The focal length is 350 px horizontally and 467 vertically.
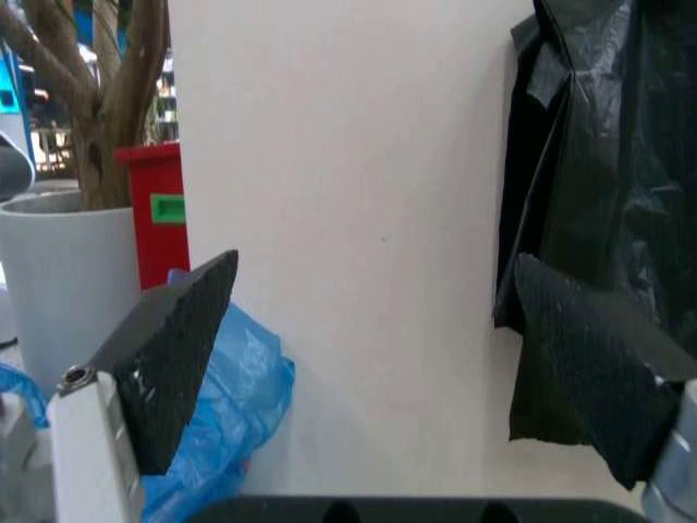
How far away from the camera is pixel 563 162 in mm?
355

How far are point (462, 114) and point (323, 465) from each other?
1.439 ft

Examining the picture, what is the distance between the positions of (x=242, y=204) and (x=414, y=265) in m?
0.245

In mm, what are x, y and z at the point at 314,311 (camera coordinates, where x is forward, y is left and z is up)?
(511, 46, -53)

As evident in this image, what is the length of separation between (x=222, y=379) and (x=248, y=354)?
4.6 cm

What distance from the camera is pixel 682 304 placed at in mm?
400

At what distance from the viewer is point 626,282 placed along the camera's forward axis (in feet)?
1.287

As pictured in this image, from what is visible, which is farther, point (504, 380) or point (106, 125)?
point (106, 125)

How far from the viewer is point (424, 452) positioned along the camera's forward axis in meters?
0.549

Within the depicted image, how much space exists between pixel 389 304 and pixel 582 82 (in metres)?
0.294

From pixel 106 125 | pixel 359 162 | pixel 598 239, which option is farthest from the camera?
pixel 106 125

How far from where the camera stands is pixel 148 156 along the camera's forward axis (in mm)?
634

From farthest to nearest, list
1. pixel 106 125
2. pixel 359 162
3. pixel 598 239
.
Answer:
pixel 106 125 → pixel 359 162 → pixel 598 239

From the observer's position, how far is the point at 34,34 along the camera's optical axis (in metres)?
0.776

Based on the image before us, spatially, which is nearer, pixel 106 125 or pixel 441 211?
pixel 441 211

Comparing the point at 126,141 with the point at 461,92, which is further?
the point at 126,141

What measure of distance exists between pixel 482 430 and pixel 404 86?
1.294 ft

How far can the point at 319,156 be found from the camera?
1.534ft

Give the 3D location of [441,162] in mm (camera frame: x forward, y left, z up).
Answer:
(464, -125, 97)

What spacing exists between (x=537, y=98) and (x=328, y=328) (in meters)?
0.339

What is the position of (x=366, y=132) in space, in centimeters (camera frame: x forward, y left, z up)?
(46.0, -2.6, 12.6)

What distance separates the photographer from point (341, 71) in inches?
17.53

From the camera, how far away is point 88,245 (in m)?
0.701
